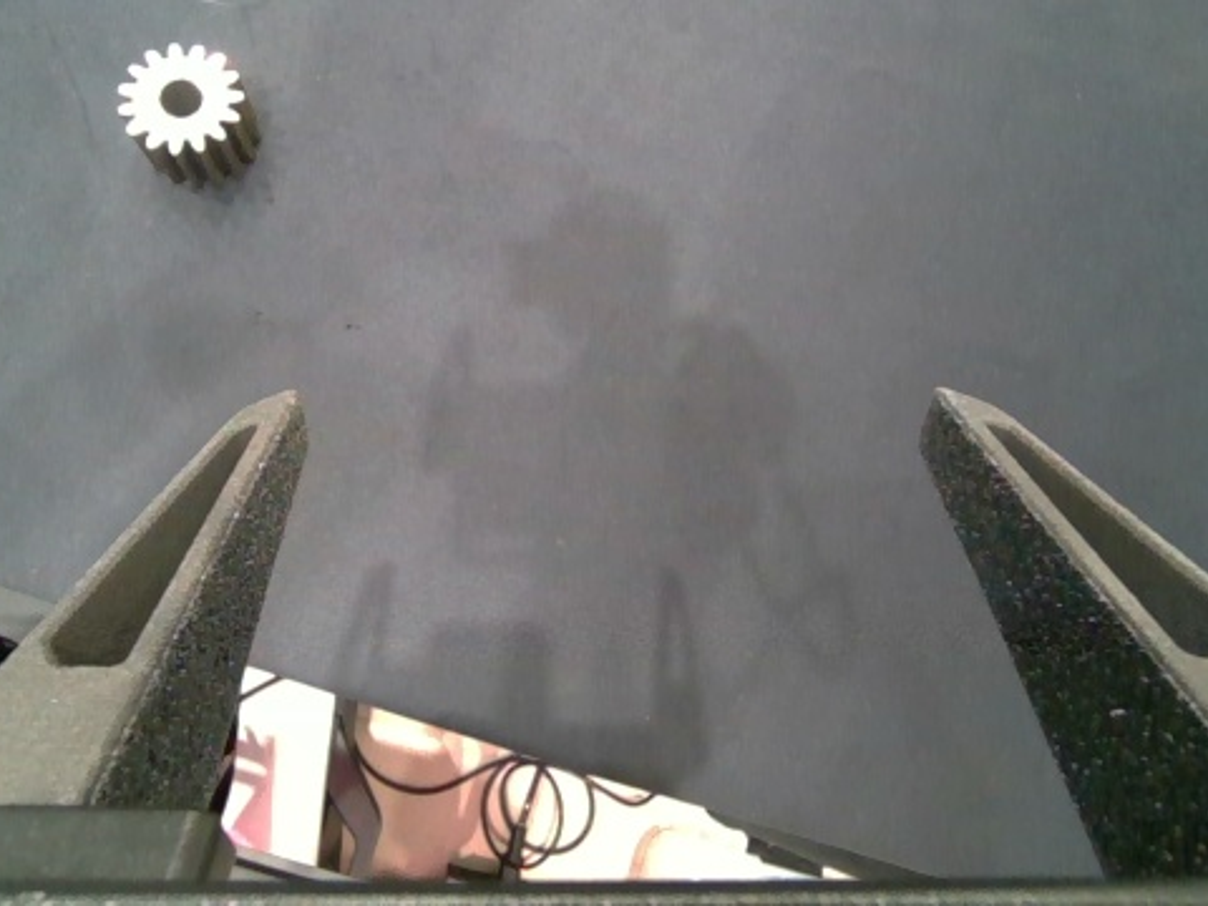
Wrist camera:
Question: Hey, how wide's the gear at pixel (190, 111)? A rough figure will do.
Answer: I'd put it at 4 centimetres.

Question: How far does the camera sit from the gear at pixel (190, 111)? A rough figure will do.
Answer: It's about 29 centimetres away.

